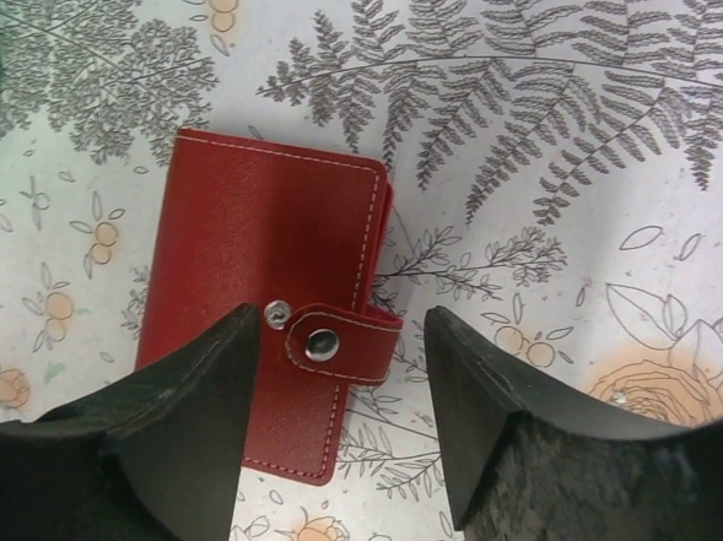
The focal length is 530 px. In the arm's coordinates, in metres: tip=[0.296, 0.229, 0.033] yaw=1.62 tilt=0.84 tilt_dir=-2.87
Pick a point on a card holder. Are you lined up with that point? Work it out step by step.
Card holder: at (275, 210)
Spot straight below the gripper: (345, 314)
Error right in the image ≈ -0.022 m
Error up in the image ≈ 0.030 m
Image right, in the arm's axes = (cos(yaw), sin(yaw)) = (cos(1.62), sin(1.62)) = (-0.049, 0.999)
Image up, in the arm's axes = (-sin(yaw), cos(yaw)) = (-0.999, -0.049)
Move = error right * image right + error up * image up = -0.022 * (-0.049, 0.999) + 0.030 * (-0.999, -0.049) = (-0.029, -0.023) m
Goal = tip + move = (0.296, 0.229) + (-0.029, -0.023) = (0.267, 0.206) m
Length of the move = sqrt((-0.029)^2 + (-0.023)^2) = 0.037 m
Lined up (within 0.02 m)? 0.037 >= 0.02, so no
